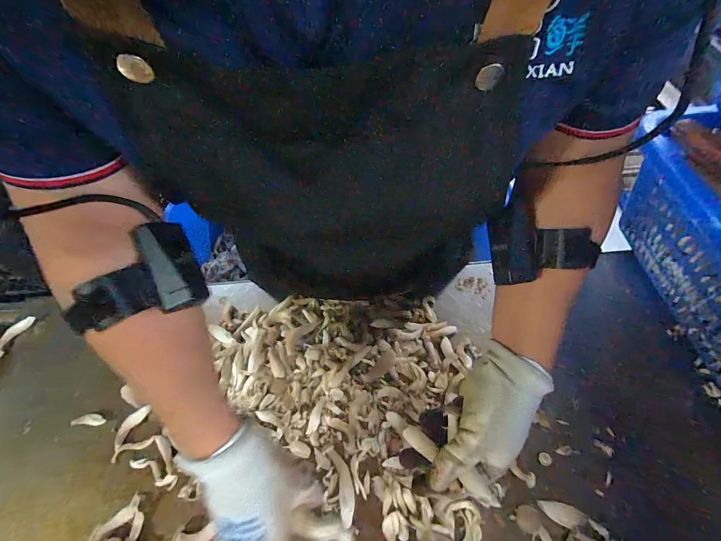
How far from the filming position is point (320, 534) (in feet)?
0.85

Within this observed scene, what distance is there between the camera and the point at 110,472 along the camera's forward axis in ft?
1.26

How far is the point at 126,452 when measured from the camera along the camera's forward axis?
1.274ft

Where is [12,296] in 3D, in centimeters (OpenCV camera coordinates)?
(-74.1, 5.5, 65.6)

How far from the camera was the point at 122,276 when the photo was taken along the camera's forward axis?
0.769 ft

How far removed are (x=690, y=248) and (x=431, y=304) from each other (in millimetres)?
328

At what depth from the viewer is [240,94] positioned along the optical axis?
0.27 meters

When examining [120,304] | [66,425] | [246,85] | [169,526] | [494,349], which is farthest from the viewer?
[66,425]

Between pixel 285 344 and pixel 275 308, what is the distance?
7.9 centimetres

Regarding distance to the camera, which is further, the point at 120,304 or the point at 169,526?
the point at 169,526

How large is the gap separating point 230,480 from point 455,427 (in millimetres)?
209

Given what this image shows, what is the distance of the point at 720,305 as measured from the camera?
0.36 meters

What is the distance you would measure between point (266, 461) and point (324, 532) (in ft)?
0.26

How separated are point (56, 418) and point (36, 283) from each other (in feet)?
1.34

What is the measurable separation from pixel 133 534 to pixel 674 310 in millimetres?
745

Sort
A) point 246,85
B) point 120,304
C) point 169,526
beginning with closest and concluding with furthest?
1. point 120,304
2. point 246,85
3. point 169,526

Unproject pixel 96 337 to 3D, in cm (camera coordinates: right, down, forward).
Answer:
(-19.9, 5.1, 23.3)

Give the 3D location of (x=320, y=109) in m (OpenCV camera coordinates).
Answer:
(-0.040, -0.161, 0.307)

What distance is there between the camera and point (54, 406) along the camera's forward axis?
17.00 inches

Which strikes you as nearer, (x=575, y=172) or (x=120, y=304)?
(x=120, y=304)

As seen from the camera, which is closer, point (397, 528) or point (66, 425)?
point (397, 528)

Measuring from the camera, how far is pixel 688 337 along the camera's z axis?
0.42 meters

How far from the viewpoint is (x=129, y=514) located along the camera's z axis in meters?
0.35
